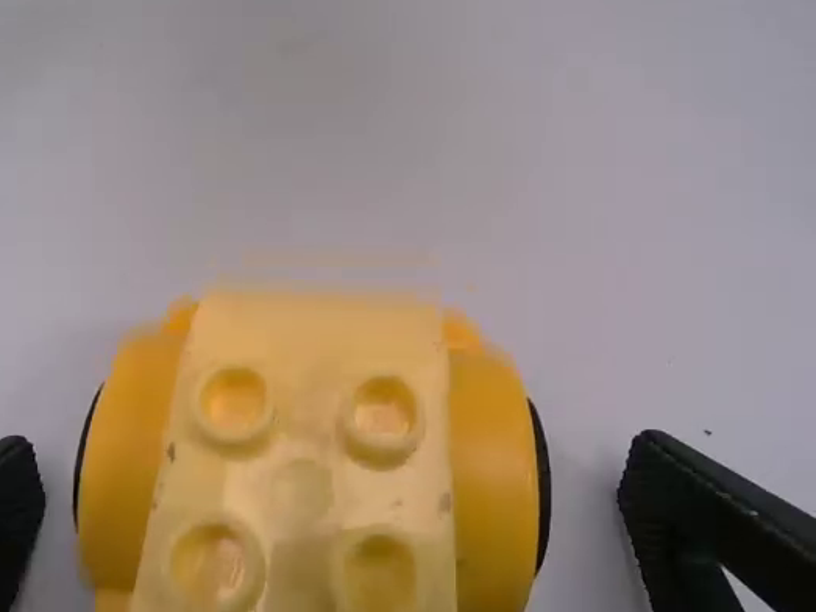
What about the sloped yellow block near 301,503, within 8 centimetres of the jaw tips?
Yes.
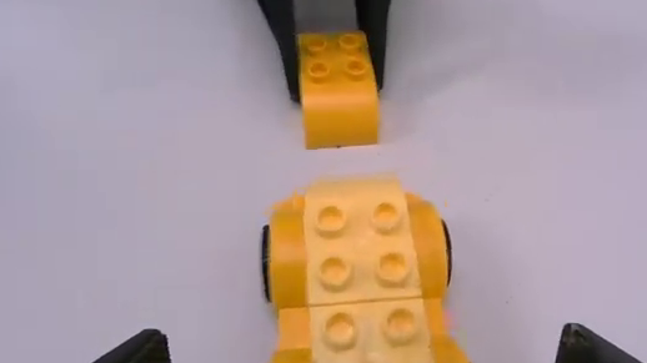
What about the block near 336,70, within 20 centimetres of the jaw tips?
Yes.
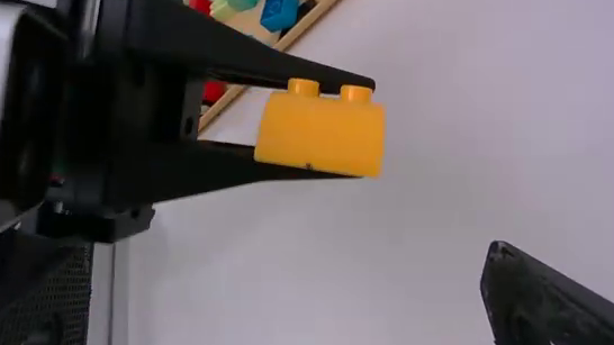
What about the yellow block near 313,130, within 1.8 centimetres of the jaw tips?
No.
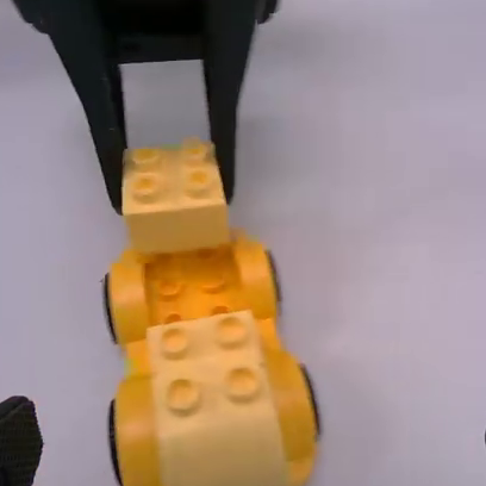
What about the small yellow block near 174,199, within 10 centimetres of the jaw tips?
Yes.
